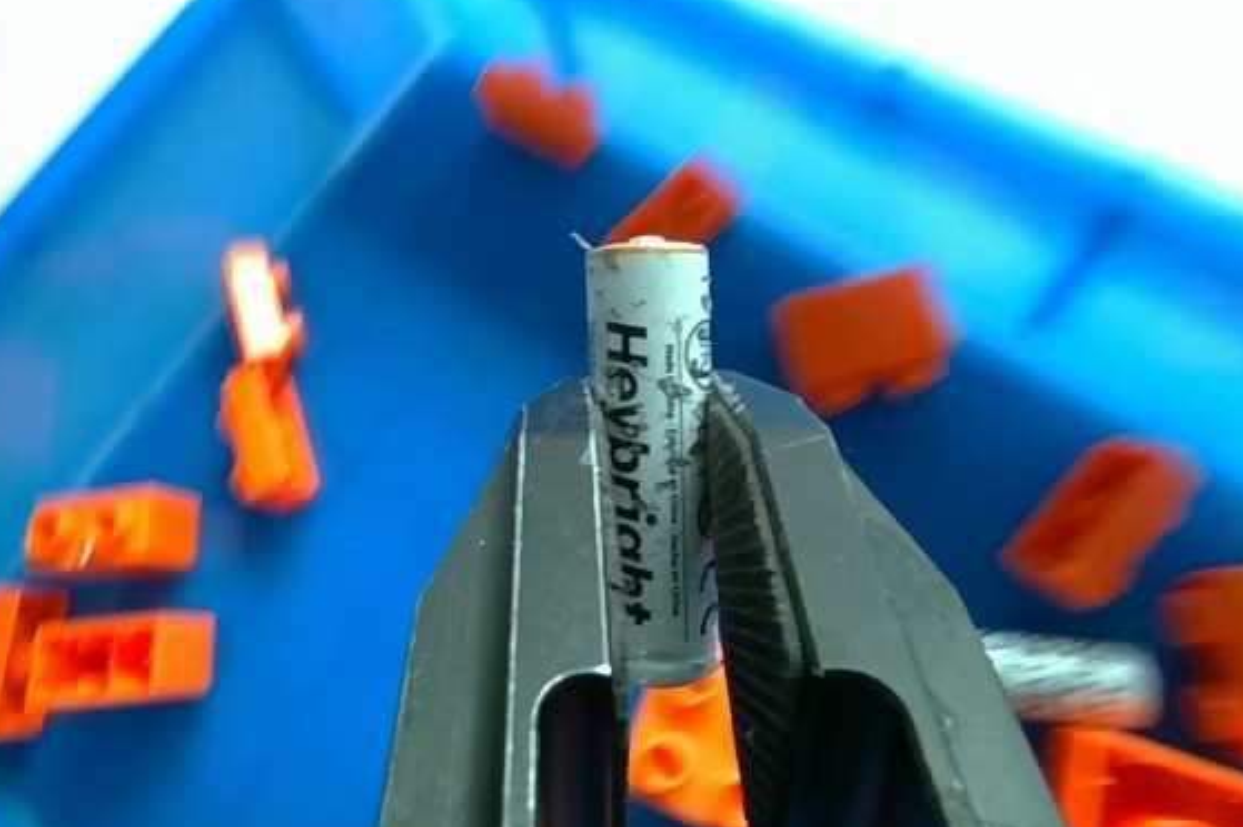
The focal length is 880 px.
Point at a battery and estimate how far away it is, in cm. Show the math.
Location: (650, 456)
Opposite edges: (647, 236), (656, 683)
Apparent size = sqrt((656 - 647)^2 + (683 - 236)^2) = 447 px
Real size ≈ 4.7 cm
Distance from the camera = focal length * real size / apparent size = 880 * 4.7 / 447 = 9.3 cm
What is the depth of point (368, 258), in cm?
22.5
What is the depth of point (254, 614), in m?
0.199
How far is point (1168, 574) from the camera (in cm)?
15.9
